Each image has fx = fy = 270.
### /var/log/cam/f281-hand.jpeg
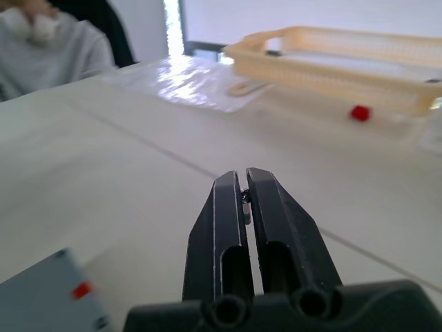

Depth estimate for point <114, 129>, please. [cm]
41.2
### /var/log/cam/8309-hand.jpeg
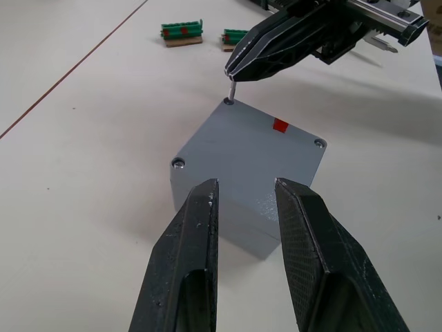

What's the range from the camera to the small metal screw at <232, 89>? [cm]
18.3
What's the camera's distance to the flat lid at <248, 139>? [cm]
16.6
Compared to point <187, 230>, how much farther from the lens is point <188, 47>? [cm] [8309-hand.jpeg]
25.5
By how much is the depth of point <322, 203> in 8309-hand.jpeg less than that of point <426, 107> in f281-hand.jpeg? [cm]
26.6
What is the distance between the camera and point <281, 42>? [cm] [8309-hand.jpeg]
15.2
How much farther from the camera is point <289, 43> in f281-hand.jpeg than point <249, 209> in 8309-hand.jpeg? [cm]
47.4
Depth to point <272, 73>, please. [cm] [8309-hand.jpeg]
16.2
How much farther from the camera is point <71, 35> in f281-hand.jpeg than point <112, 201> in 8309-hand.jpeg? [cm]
69.1
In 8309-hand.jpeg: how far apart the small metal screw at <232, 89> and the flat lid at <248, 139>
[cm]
4.0
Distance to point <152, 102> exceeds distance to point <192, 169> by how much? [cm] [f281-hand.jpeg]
15.4
